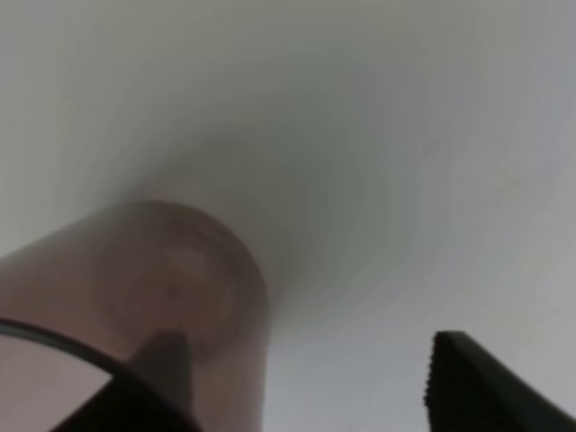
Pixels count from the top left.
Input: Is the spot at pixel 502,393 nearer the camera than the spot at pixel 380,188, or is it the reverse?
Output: the spot at pixel 502,393
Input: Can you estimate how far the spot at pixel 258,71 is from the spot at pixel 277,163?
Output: 23 millimetres
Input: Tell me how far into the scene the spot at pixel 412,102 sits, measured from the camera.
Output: 136 millimetres
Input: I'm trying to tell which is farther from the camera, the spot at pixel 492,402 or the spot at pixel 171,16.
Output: the spot at pixel 171,16
